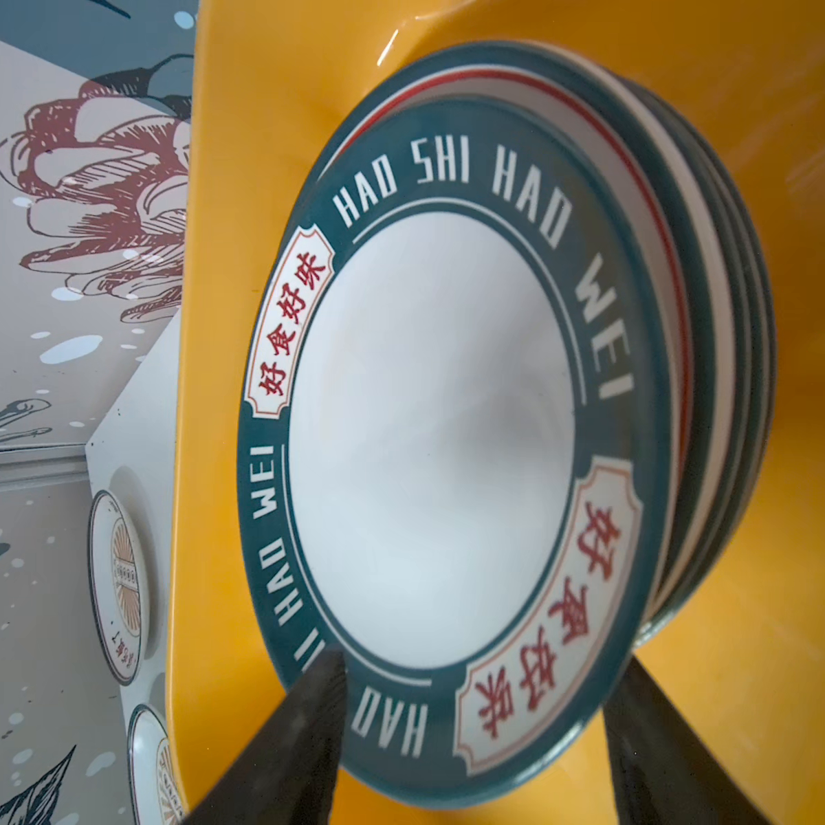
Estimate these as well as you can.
For the fingers to point straight at the green-rimmed plate located at (x=430, y=442), how much horizontal and vertical travel is needed (centimeters)? Answer in a sentence. In the plane at right angles to the fingers, the tool must move to align with the green-rimmed plate located at (x=430, y=442) by 1.1 centimeters to the left and 2.0 centimeters up.
Would the hand remain short of the green-rimmed plate located at (x=430, y=442) following a 3 centimeters forward move along its axis? Return a boolean. true
